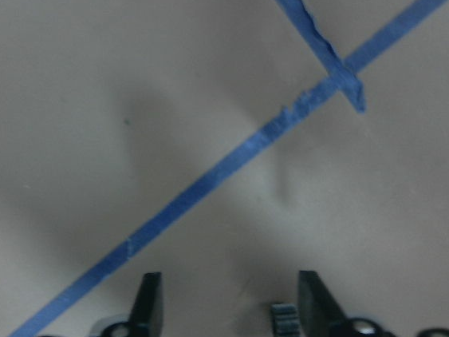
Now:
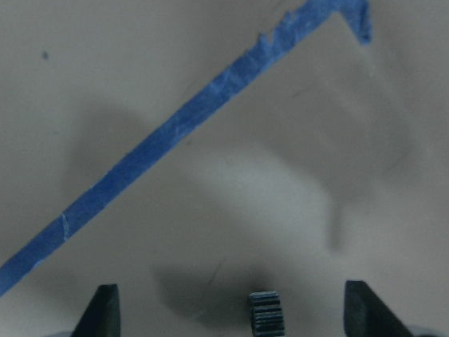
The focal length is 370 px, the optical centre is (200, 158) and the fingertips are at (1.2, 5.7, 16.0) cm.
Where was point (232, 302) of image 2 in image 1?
[258, 312]
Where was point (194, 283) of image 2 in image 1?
[227, 295]
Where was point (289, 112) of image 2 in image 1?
[304, 162]
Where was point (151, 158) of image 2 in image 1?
[198, 195]
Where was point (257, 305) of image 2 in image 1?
[278, 314]
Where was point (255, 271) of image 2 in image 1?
[277, 286]
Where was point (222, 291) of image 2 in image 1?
[250, 303]
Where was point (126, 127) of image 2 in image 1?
[180, 173]
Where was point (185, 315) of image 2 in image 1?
[219, 323]
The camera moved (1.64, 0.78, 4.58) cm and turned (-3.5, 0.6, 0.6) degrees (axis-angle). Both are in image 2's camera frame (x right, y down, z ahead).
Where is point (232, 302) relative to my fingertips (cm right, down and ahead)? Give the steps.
Same point in image 1: (258, 312)
Lens distortion: small
Without the rotation = (258, 312) rotated by (3.5, -0.6, -0.6) degrees = (254, 285)
Shift in x = 254 - 232 = 22 px
Pixels from centre = 254 - 200 = 54 px
Depth = (focal length * move right - pixels from centre * move ahead) / shift = (370 * 1.64 - 54 * 4.58) / 22 = (606.8 - 247.32) / 22 = 359.48 / 22 = 16.3 cm
Right of the camera = (x - centre x) * depth / focal length = (232 - 200) * 16.3 / 370 = 1.4 cm
Down from the camera = (y - centre y) * depth / focal length = (302 - 158) * 16.3 / 370 = 6.3 cm
From the fingertips = (right, down, depth) - fingertips = (1.4, 6.3, 16.3) - (1.2, 5.7, 16.0) = (0.2, 0.6, 0.3) cm
Between the fingers? yes
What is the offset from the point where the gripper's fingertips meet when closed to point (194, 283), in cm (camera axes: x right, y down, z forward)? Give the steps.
Same point in image 1: (227, 295)
Lens distortion: small
Without the rotation = (227, 295) rotated by (3.5, -0.6, -0.6) degrees = (224, 269)
Shift in x = 224 - 194 = 30 px
Pixels from centre = 224 - 200 = 24 px
Depth = (focal length * move right - pixels from centre * move ahead) / shift = (370 * 1.64 - 24 * 4.58) / 30 = (606.8 - 109.92) / 30 = 496.88 / 30 = 16.6 cm
Right of the camera = (x - centre x) * depth / focal length = (194 - 200) * 16.6 / 370 = -0.3 cm
Down from the camera = (y - centre y) * depth / focal length = (283 - 158) * 16.6 / 370 = 5.6 cm
From the fingertips = (right, down, depth) - fingertips = (-0.3, 5.6, 16.6) - (1.2, 5.7, 16.0) = (-1.5, -0.1, 0.6) cm
Between the fingers? maybe
